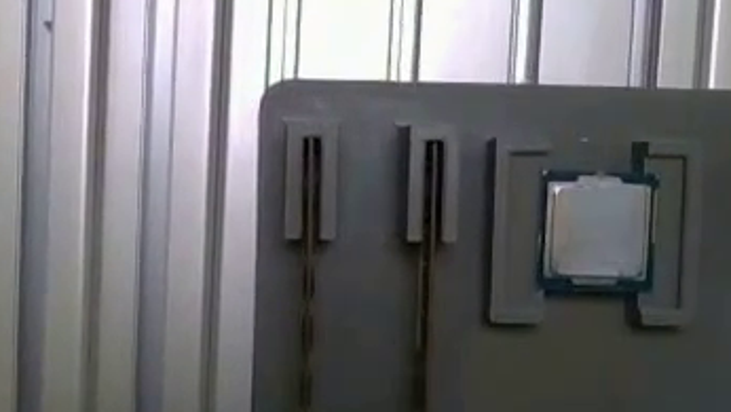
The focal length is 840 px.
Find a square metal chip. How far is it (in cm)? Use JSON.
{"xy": [596, 214], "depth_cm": 25.5}
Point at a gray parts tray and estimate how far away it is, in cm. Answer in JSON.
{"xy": [601, 404], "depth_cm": 27.0}
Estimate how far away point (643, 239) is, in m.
0.256
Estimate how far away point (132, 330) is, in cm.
27.4
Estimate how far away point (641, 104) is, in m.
0.265
